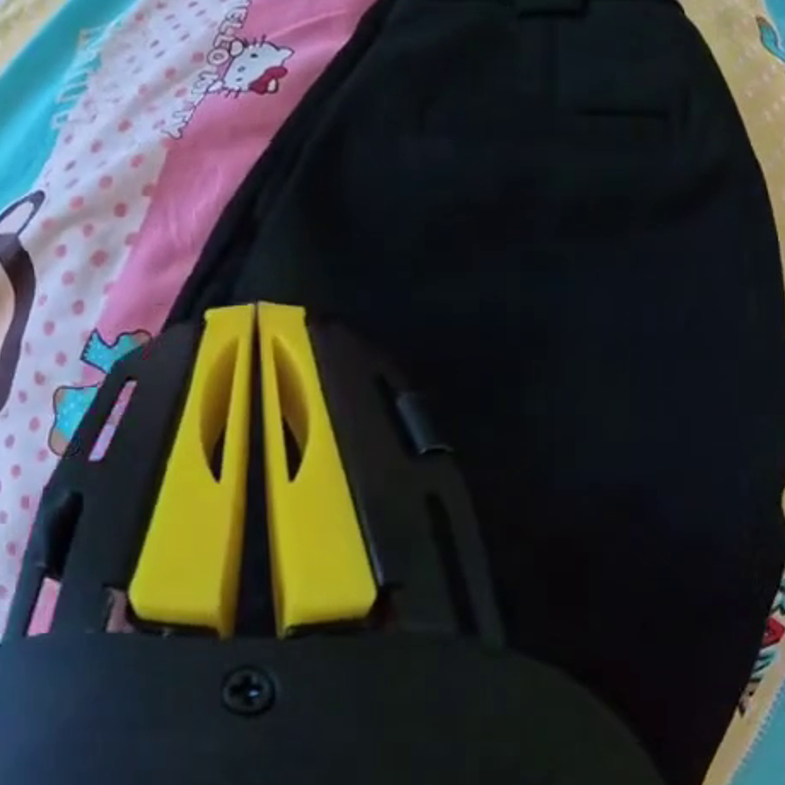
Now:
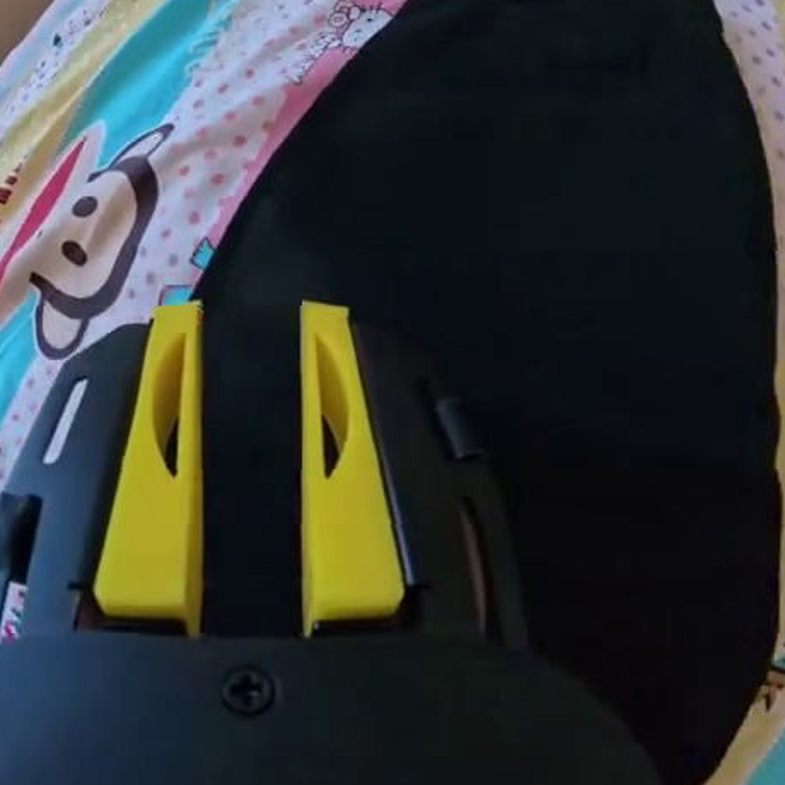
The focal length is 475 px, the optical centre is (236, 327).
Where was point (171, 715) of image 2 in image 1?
on the gripper
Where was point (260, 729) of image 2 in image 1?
on the gripper
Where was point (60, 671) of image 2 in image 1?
on the gripper
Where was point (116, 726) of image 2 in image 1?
on the gripper
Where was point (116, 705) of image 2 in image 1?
on the gripper
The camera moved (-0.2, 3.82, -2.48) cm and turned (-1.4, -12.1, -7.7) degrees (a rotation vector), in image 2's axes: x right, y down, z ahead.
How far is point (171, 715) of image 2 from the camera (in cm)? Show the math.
In image 1: it moves with the camera, so can't triangulate
Estimated depth ≈ 4.2 cm
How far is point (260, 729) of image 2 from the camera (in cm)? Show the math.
In image 1: it moves with the camera, so can't triangulate
Estimated depth ≈ 4.1 cm
